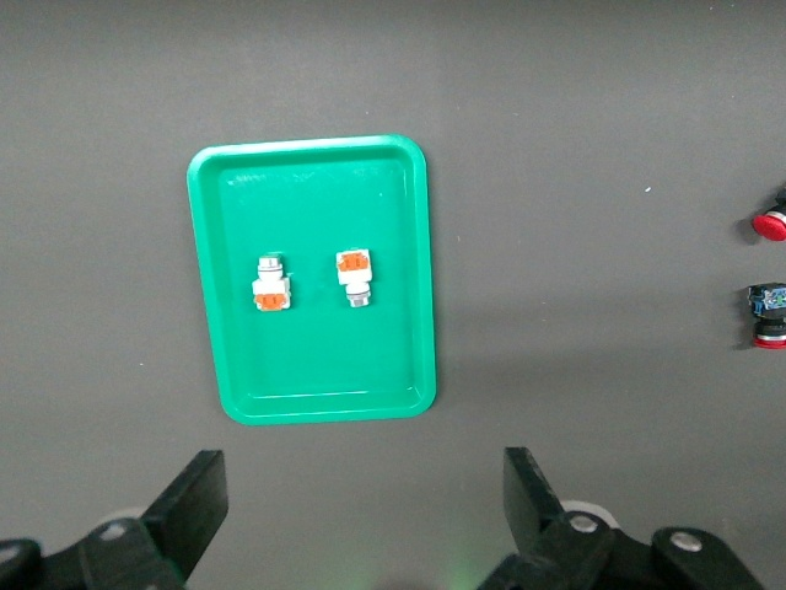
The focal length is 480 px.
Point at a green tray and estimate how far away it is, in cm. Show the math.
Pixel: (323, 359)
Endpoints: (304, 140), (321, 421)
Span in the image = √((321 - 304)² + (421 - 140)²) = 282 px
Actual span ≈ 33.1 cm
Distance from the camera = focal length × actual span / span in the image = 480 × 33.1 / 282 = 56.3 cm
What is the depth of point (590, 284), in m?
0.576
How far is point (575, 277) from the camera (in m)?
0.574
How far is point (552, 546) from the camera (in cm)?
9.8
